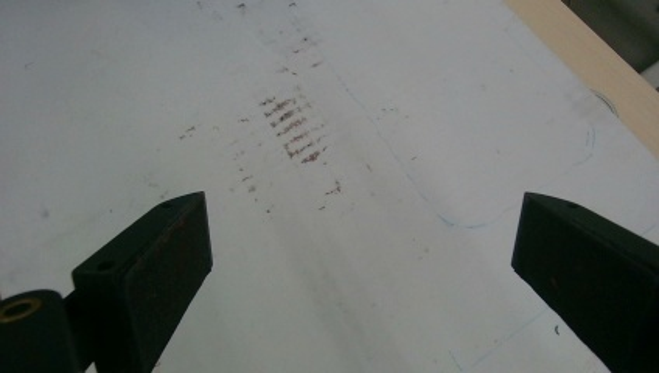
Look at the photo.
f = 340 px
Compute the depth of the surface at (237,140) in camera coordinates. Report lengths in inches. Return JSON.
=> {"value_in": 11.0}
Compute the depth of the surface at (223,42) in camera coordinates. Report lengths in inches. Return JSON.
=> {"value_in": 12.4}
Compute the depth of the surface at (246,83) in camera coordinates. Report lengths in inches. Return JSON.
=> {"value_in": 11.8}
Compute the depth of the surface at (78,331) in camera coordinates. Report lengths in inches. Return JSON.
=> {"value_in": 2.4}
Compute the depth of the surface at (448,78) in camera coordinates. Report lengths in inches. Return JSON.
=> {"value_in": 12.3}
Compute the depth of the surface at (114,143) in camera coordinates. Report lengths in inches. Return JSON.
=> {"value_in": 10.8}
